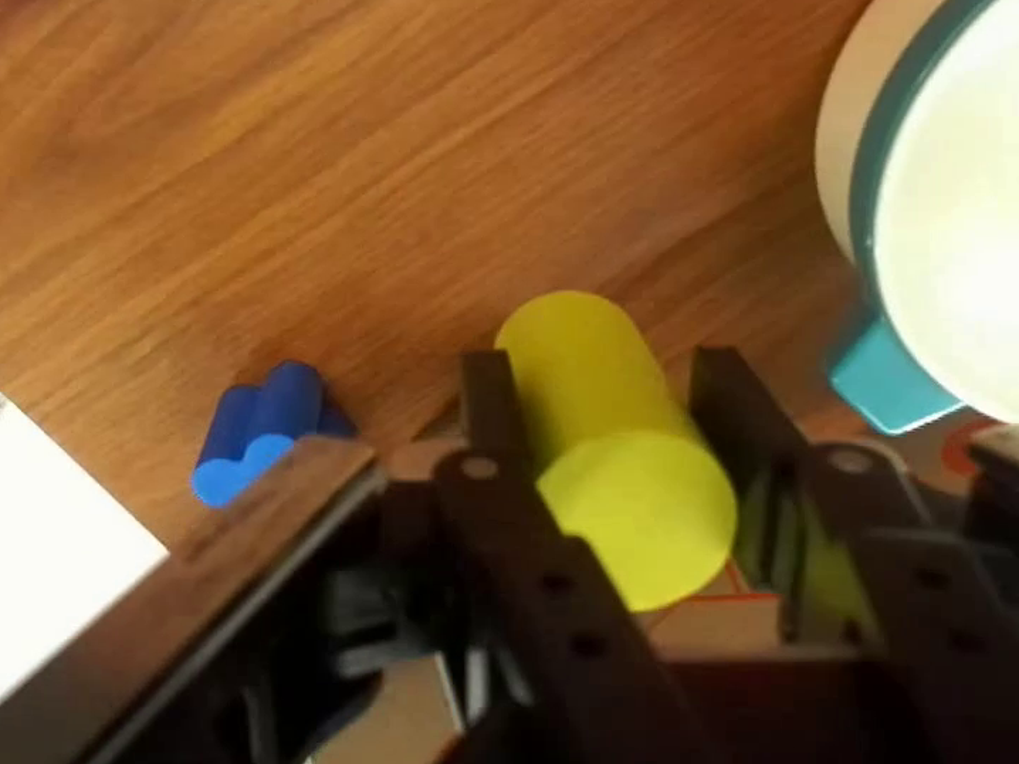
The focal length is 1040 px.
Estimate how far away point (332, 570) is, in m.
0.106
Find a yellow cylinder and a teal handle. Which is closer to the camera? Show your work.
Yellow cylinder: pixel (635, 489), depth ≈ 12.8 cm
Teal handle: pixel (880, 382), depth ≈ 24.7 cm
Comparison: 12.8 < 24.7
Answer: yellow cylinder
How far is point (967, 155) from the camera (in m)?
0.282
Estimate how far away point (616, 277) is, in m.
0.307
